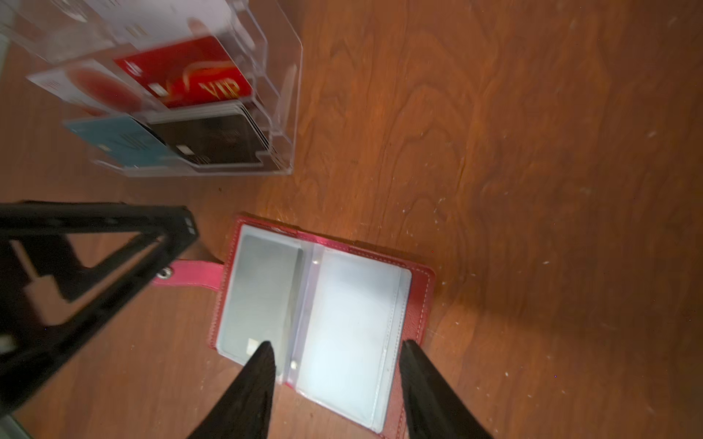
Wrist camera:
Q1. Tell me the distance from the camera to the dark grey credit card @ (262, 289). Tell me briefly.
A1. That's 18.5cm.

Q2. distance between the card holder @ (420, 293) and the spot at pixel (610, 49)? Tell me briefly.
A2. They're about 16.9cm apart.

Q3. The red strap @ (194, 271) — depth? Tell me briefly.
A3. Somewhere near 20.5cm.

Q4. is the card holder @ (420, 293) closer than 7cm to the camera
Write 1 for yes and 0 for no.
A4. 0

